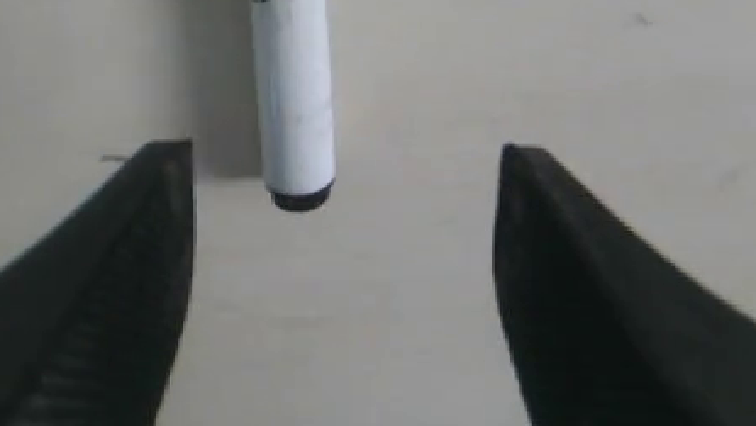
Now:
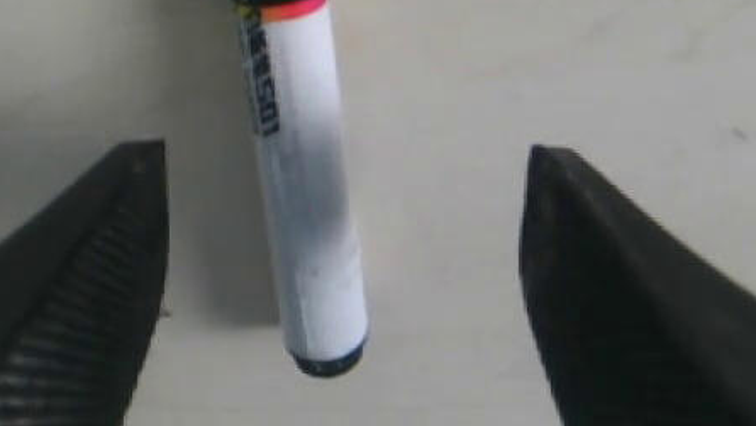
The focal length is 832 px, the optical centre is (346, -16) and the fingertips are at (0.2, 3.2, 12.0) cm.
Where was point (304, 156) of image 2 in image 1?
[294, 20]
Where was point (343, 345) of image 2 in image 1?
[316, 182]
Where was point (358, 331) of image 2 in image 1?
[328, 173]
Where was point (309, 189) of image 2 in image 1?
[296, 49]
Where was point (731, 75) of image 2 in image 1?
out of view
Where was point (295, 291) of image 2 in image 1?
[278, 135]
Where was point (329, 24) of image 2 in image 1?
out of view
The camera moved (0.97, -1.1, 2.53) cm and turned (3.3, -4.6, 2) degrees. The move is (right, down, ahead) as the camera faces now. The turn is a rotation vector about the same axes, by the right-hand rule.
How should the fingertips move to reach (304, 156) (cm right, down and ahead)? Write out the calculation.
In image 1: (294, 20)
Lens distortion: small
Corrected for the turn = (294, 20) rotated by (-3.3, 4.6, -2) degrees = (363, 69)
Parallax in y = 69 - 156 = -87 px
Pixels from centre = 69 - (-16) = 85 px
Depth = (focal length * move down - pixels from centre * move ahead) / parallax = (832 * (-1.1) - 85 * 2.53) / (-87) = (-915.2 - 215.05) / (-87) = -1130.25 / (-87) = 13.0 cm
Right of the camera = (x - centre x) * depth / focal length = (304 - 346) * 13.0 / 832 = -0.7 cm
Down from the camera = (y - centre y) * depth / focal length = (156 - (-16)) * 13.0 / 832 = 2.7 cm
Offset = (right, down, depth) - fingertips = (-0.7, 2.7, 13.0) - (0.2, 3.2, 12.0) = (-0.9, -0.5, 1.0) cm
Between the fingers? maybe
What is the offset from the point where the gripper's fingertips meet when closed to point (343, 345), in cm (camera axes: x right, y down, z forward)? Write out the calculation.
In image 1: (316, 182)
Lens distortion: small
Corrected for the turn = (316, 182) rotated by (-3.3, 4.6, -2) degrees = (391, 233)
Parallax in y = 233 - 345 = -112 px
Pixels from centre = 233 - (-16) = 249 px
Depth = (focal length * move down - pixels from centre * move ahead) / parallax = (832 * (-1.1) - 249 * 2.53) / (-112) = (-915.2 - 629.97) / (-112) = -1545.17 / (-112) = 13.8 cm
Right of the camera = (x - centre x) * depth / focal length = (343 - 346) * 13.8 / 832 = 0.0 cm
Down from the camera = (y - centre y) * depth / focal length = (345 - (-16)) * 13.8 / 832 = 6.0 cm
Offset = (right, down, depth) - fingertips = (0.0, 6.0, 13.8) - (0.2, 3.2, 12.0) = (-0.2, 2.8, 1.8) cm
Between the fingers? no
